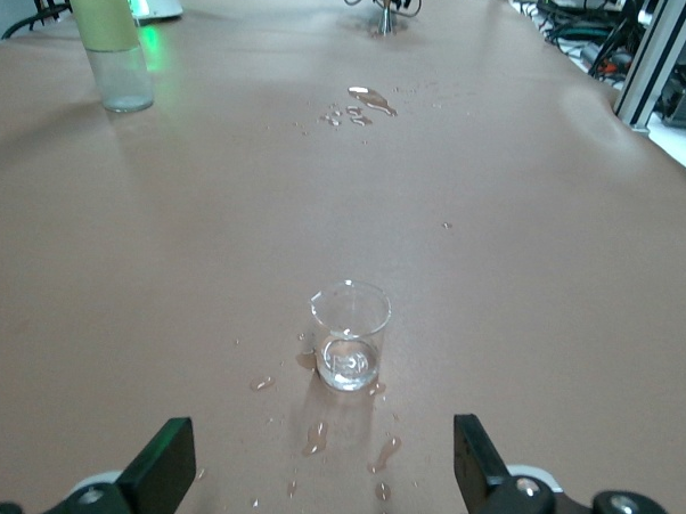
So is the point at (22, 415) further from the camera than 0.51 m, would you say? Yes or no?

No

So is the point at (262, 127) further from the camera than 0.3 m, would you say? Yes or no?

Yes

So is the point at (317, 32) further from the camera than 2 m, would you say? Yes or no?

No

